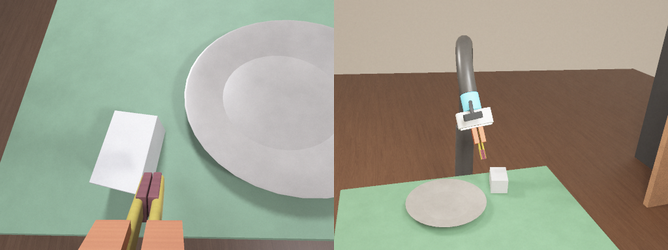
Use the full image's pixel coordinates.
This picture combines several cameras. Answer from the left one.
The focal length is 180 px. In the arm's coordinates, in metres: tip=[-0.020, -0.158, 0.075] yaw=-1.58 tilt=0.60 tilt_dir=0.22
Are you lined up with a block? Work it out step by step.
Block: at (128, 151)
Spot straight below the gripper: (170, 188)
Offset right in the picture ≈ -0.039 m
Offset up in the picture ≈ 0.038 m
Picture right, in the arm's axes = (cos(yaw), sin(yaw)) = (cos(-1.58), sin(-1.58)) = (-0.009, -1.000)
Picture up, in the arm's axes = (-sin(yaw), cos(yaw)) = (1.000, -0.009)
Move = offset right × picture right + offset up × picture up = -0.039 × (-0.009, -1.000) + 0.038 × (1.000, -0.009) = (0.038, 0.039) m
New position = tip + move = (-0.020, -0.158) + (0.038, 0.039) = (0.018, -0.119) m
Distance to move = √(0.038² + 0.039²) = 0.054 m
Lined up (within 0.02 m)? 0.054 ≥ 0.02, so no
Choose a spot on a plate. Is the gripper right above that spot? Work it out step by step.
Plate: at (269, 106)
Spot straight below the gripper: (170, 188)
Offset right in the picture ≈ 0.135 m
Offset up in the picture ≈ 0.105 m
Picture right, in the arm's axes = (cos(yaw), sin(yaw)) = (cos(-1.58), sin(-1.58)) = (-0.009, -1.000)
Picture up, in the arm's axes = (-sin(yaw), cos(yaw)) = (1.000, -0.009)
Move = offset right × picture right + offset up × picture up = 0.135 × (-0.009, -1.000) + 0.105 × (1.000, -0.009) = (0.104, -0.136) m
New position = tip + move = (-0.020, -0.158) + (0.104, -0.136) = (0.084, -0.294) m
Distance to move = √(0.104² + (-0.136)²) = 0.171 m
Lined up (within 0.02 m)? 0.171 ≥ 0.02, so no
